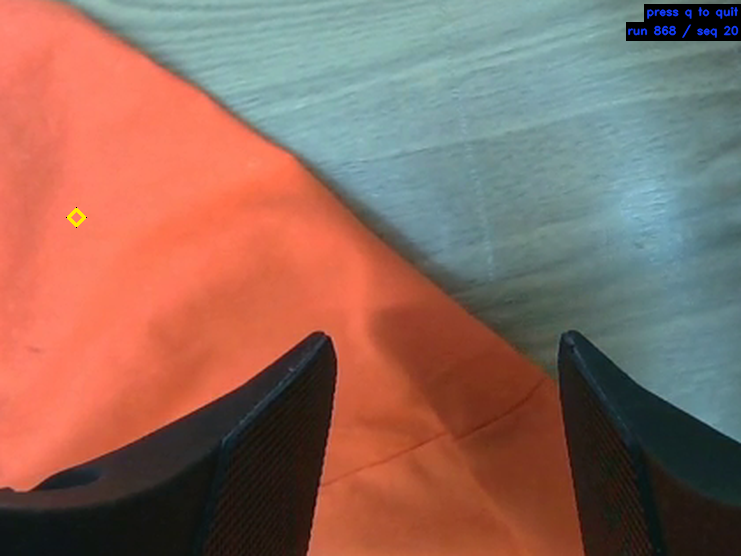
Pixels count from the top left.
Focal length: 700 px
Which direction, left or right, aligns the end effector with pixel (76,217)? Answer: left
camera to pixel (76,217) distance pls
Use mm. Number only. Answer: 192
